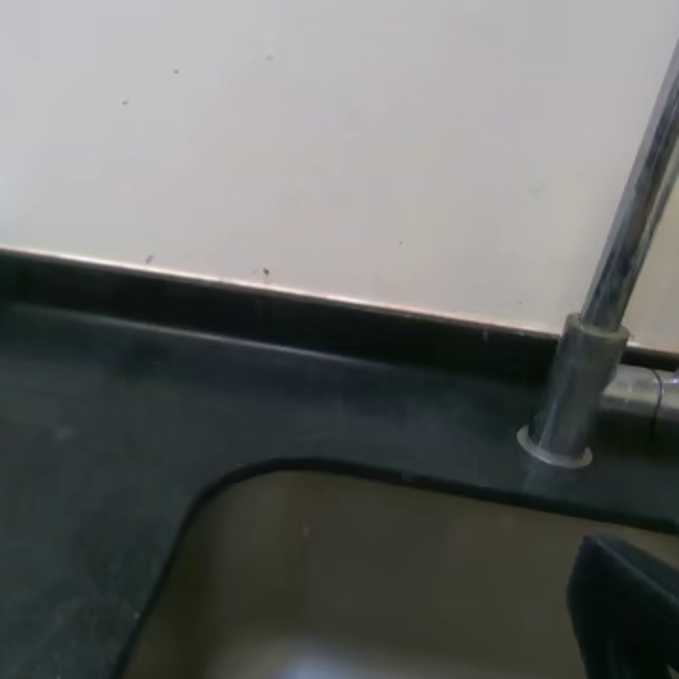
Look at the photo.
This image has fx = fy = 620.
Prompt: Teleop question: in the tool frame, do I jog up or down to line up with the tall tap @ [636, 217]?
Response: down

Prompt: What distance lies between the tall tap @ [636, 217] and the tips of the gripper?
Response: ~0.329 meters

